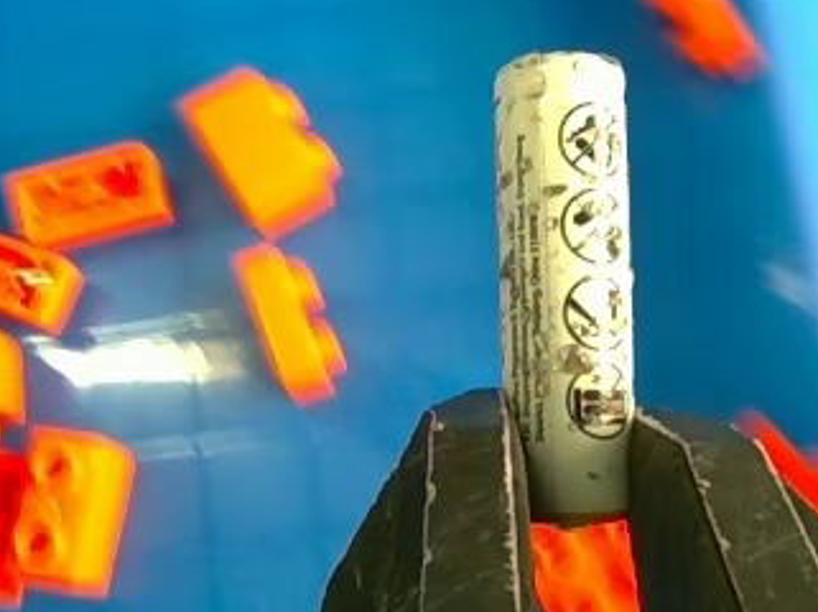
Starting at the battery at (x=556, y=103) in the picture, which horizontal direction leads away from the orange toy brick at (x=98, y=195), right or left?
right
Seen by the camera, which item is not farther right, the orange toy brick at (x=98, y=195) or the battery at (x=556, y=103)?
the orange toy brick
